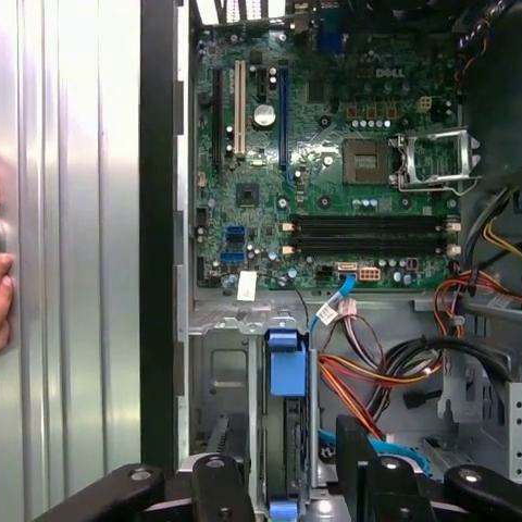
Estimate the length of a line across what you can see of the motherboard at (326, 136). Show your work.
Real span ≈ 22.6 cm
Edge pixels: (324, 287), (328, 41)
Span in the image = √((328 - 324)² + (287 - 41)²) = 246 px
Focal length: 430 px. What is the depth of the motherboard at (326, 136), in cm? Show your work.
Distance from the camera = focal length · real span / span in the image = 430 · 22.6 / 246 = 39.5 cm
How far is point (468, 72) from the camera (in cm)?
39.4
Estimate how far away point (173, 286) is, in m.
0.25
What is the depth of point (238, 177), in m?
0.40
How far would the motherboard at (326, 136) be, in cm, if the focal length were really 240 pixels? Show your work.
Distance from the camera = focal length · real span / span in the image = 240 · 22.6 / 246 = 22.0 cm
